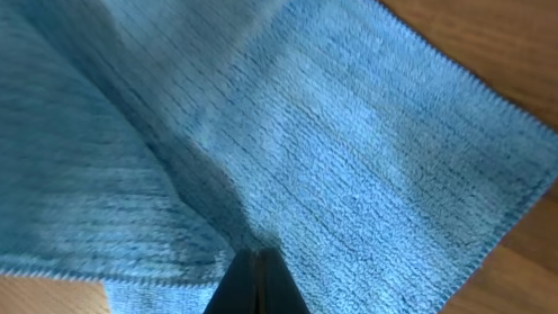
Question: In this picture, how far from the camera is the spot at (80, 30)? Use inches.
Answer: ~8.7 inches

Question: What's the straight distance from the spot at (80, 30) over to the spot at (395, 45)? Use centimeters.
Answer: ~19.0 centimeters

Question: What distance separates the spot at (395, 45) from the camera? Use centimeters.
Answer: ~18.4 centimeters

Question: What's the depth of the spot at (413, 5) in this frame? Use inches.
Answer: ~7.3 inches

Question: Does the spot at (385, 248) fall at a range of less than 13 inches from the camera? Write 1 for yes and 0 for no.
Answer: 1

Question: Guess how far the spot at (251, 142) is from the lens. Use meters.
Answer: ~0.194 meters

